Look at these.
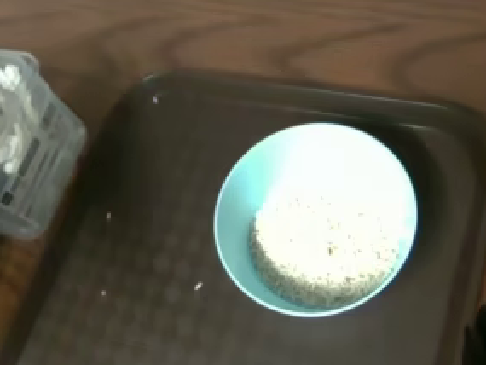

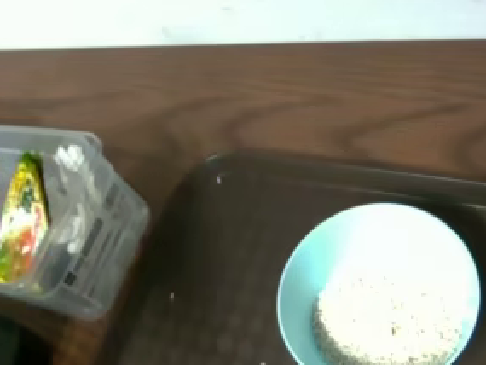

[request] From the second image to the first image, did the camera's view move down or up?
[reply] down
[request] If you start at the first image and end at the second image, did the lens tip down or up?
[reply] up
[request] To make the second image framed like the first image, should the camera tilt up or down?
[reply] down
